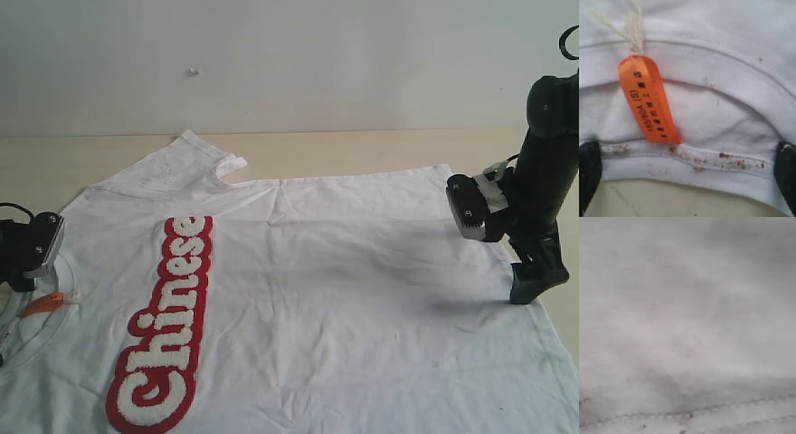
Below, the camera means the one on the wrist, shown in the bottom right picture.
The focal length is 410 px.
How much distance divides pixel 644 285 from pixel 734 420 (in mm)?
50

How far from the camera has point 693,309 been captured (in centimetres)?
11.2

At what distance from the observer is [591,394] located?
0.12m

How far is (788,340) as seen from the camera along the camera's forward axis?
11.9 cm

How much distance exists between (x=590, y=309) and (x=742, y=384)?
49 millimetres

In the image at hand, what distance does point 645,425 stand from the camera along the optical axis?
0.410 feet

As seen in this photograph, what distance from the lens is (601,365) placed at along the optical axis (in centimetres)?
11.6

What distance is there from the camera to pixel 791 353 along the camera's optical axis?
0.12m

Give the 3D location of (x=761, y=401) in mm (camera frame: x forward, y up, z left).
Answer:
(126, -22, -21)

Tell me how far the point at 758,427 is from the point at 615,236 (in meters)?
0.07

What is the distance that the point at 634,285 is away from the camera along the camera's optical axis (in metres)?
0.11

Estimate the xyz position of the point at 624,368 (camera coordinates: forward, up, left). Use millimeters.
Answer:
(117, -12, 18)

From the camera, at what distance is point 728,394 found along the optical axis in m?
0.12

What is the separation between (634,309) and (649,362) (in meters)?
0.02

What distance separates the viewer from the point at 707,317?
114 mm

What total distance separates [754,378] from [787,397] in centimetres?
1.2

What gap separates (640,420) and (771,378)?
0.04m

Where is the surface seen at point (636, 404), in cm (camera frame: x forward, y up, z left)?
(12.2, -2.3, 1.5)
